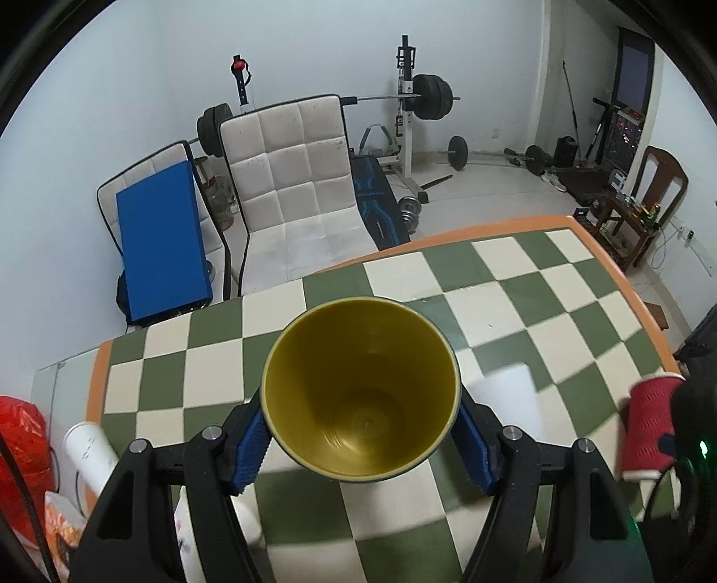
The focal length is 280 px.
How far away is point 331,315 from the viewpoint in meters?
0.11

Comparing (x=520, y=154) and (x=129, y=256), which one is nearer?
(x=129, y=256)

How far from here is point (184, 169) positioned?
607 millimetres

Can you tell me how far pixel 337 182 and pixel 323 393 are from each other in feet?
2.79

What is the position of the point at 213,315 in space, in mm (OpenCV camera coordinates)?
(-185, 14, 313)

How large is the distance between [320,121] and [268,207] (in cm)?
33.0

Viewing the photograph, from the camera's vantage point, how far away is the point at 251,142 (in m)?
0.69

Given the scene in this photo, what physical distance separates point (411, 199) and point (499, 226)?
1.24 meters

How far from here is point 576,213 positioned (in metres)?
1.57

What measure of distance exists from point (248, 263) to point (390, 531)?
31.26 inches

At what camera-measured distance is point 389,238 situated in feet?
4.16

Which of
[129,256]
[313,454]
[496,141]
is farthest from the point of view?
[496,141]

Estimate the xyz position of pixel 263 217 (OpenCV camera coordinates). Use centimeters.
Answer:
(-32.9, -29.7, 86.5)

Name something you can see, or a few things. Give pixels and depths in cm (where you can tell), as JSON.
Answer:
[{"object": "wooden chair", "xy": [650, 193]}, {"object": "checkered table", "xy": [516, 287], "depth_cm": 31.2}, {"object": "blue board", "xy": [161, 238], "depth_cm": 62.7}]

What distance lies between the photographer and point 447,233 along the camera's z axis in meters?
0.38

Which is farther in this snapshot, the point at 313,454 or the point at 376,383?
the point at 376,383

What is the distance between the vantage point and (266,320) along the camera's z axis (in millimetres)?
304

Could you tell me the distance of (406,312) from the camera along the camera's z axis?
104mm
